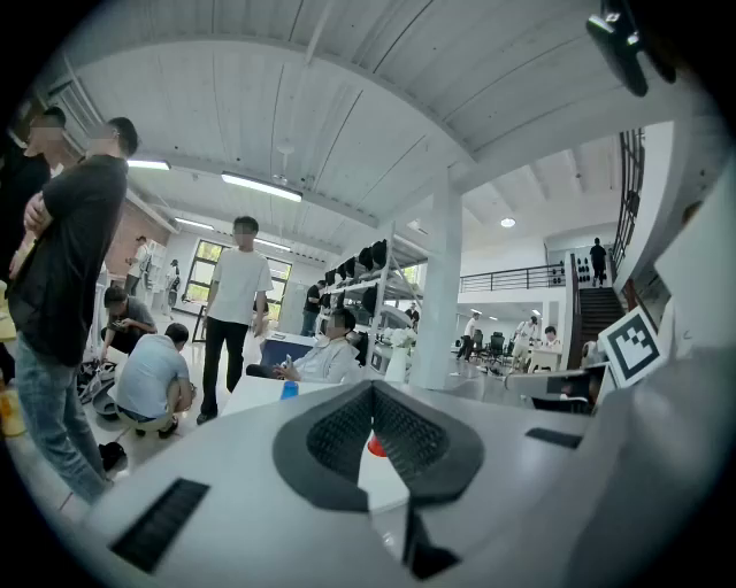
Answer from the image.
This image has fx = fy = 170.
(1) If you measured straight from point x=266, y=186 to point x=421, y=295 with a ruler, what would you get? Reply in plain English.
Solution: That's roughly 2.38 metres.
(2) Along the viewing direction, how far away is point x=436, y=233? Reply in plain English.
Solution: 1.59 metres, roughly.
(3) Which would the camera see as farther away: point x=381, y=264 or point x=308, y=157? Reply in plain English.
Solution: Point x=308, y=157.
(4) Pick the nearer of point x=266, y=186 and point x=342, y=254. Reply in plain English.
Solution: The nearer one is point x=266, y=186.
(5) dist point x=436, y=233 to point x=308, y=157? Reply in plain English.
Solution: They're about 1.83 metres apart.
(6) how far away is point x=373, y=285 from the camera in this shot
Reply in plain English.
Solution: The camera is 1.48 metres from point x=373, y=285.
